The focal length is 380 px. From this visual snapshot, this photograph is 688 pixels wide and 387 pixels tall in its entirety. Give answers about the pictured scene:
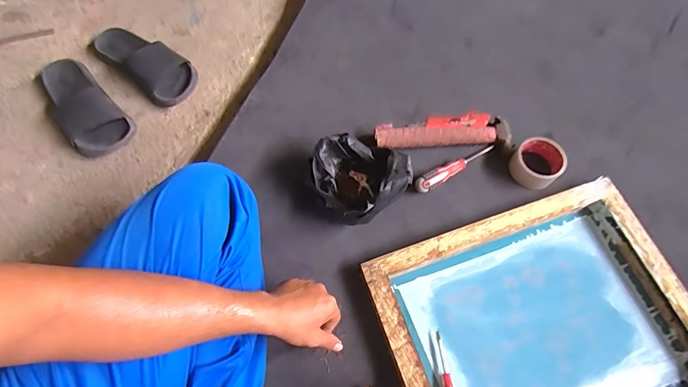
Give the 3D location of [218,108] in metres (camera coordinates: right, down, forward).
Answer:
(-0.265, -0.180, 0.813)

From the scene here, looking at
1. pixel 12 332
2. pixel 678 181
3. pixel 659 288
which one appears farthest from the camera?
pixel 678 181

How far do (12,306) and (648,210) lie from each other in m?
0.900

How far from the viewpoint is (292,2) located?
3.012 ft

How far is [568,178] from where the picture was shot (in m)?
0.716

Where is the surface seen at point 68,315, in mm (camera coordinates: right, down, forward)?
(-255, 113, 356)

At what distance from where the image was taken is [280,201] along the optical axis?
2.261 feet

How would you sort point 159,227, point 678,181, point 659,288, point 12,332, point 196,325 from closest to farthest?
1. point 12,332
2. point 196,325
3. point 159,227
4. point 659,288
5. point 678,181

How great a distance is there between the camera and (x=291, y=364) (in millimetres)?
594

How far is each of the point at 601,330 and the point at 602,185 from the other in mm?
246

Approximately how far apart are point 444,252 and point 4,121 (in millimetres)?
875

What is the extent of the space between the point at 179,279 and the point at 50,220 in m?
0.411

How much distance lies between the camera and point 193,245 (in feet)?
1.646

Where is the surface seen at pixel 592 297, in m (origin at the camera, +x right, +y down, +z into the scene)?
(0.406, 0.170, 0.628)

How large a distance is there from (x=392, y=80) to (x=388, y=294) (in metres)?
0.444

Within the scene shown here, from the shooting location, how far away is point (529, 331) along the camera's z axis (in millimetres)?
605

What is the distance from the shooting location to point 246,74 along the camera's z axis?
2.777 feet

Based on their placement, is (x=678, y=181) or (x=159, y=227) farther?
(x=678, y=181)

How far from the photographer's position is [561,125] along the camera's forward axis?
2.507 ft

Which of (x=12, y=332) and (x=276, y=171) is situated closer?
(x=12, y=332)

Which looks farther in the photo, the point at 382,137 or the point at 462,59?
the point at 462,59

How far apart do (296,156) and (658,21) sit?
835 millimetres

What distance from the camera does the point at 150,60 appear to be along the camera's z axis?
2.601 ft
